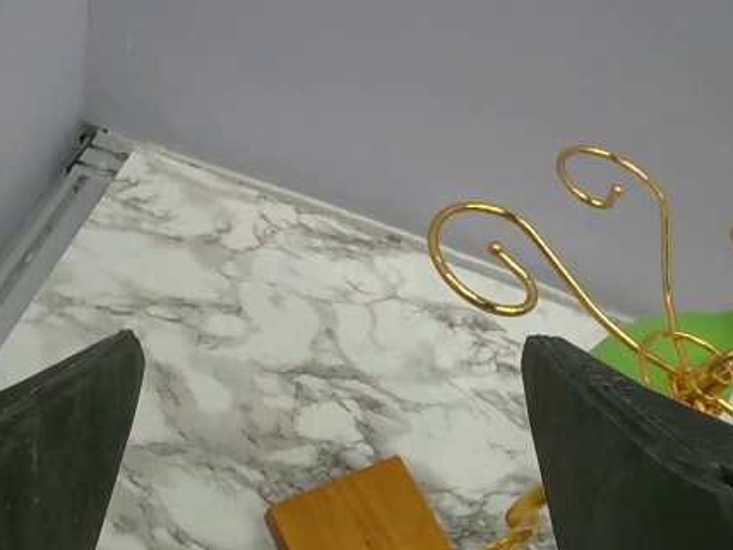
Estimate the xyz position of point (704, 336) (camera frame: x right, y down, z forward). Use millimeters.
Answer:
(187, 34, 369)

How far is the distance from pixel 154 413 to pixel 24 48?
0.311 meters

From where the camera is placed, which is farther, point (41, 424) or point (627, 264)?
point (627, 264)

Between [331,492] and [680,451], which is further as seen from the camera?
[331,492]

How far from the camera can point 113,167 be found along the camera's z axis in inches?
27.29

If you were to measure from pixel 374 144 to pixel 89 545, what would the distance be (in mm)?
614

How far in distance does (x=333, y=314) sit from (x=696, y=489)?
58.6 centimetres

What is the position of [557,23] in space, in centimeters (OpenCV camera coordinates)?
(16.9, -22.3, 58.9)

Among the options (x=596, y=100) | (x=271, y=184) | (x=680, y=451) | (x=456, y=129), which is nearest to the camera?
(x=680, y=451)

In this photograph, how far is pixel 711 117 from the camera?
2.071ft

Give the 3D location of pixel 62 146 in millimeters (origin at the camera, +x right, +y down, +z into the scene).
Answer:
(-312, -132, 683)

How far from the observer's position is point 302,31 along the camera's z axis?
627 mm

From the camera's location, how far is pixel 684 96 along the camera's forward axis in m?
0.621

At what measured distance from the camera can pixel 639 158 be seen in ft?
2.210

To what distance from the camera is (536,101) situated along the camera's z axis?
64.5cm

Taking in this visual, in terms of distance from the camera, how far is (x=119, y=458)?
0.138 m

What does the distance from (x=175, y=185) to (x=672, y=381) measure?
0.544 m

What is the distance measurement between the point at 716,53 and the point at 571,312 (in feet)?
1.047

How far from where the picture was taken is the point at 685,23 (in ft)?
1.884

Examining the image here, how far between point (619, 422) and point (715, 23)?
591 millimetres

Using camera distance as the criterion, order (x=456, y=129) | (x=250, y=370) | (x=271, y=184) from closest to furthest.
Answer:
(x=250, y=370)
(x=456, y=129)
(x=271, y=184)

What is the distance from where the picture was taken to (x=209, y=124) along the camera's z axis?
0.711 meters

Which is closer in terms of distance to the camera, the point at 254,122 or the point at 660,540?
the point at 660,540
